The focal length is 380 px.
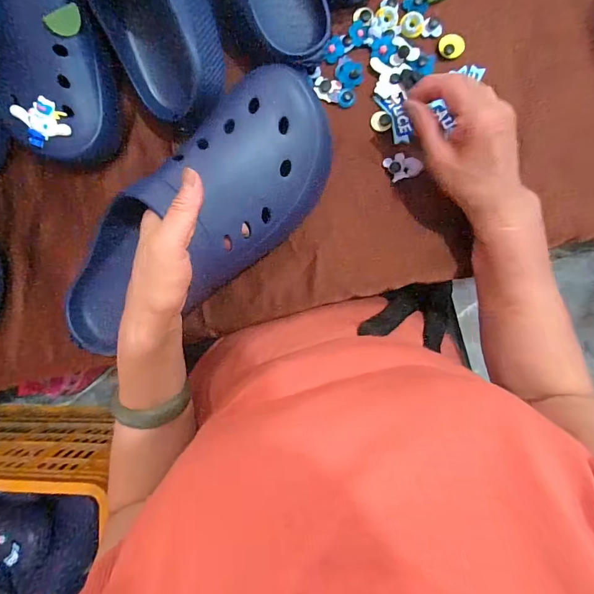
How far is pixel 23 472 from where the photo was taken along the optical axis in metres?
0.640

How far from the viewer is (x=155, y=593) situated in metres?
0.208

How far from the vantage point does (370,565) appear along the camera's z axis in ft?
0.625

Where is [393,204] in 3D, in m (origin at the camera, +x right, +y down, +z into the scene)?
(0.094, -0.094, 0.379)

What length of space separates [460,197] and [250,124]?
7.15 inches

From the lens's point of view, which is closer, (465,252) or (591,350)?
(465,252)

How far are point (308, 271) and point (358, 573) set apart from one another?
0.240 m

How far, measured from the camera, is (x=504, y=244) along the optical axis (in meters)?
0.323

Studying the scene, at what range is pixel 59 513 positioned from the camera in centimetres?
78.2

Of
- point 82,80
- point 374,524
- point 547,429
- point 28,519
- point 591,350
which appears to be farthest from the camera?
point 591,350

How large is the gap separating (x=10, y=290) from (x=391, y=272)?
382mm

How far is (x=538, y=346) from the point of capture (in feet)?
1.111

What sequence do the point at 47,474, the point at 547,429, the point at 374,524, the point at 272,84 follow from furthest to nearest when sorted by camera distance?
the point at 47,474, the point at 272,84, the point at 547,429, the point at 374,524

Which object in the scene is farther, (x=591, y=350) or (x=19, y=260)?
(x=591, y=350)

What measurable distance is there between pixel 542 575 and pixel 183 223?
25.3cm

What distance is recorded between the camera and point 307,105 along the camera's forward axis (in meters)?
0.293

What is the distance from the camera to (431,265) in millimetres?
378

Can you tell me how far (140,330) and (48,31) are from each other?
26.9cm

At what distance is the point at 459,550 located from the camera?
18.9 cm

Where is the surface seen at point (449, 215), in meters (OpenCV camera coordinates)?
(0.144, -0.080, 0.369)

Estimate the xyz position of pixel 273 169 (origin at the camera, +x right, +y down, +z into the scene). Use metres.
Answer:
(-0.020, -0.105, 0.299)

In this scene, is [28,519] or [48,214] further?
[28,519]

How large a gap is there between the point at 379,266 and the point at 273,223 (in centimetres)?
12.4
